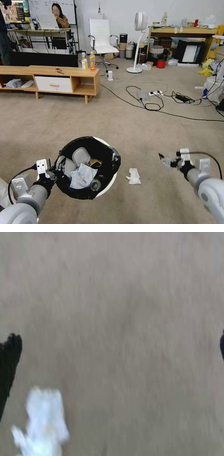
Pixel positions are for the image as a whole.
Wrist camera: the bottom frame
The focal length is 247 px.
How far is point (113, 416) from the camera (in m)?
0.435
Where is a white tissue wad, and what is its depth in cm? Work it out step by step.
Location: (41, 431)
Endpoints: (12, 426), (69, 436)
Size in the image = √((69 − 12)² + (436 − 426)²) = 58 px
Real size ≈ 10.2 cm
Depth = focal length × real size / size in the image = 247 × 10.2 / 58 = 43.4 cm
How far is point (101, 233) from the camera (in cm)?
68.0
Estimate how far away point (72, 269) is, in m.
0.613
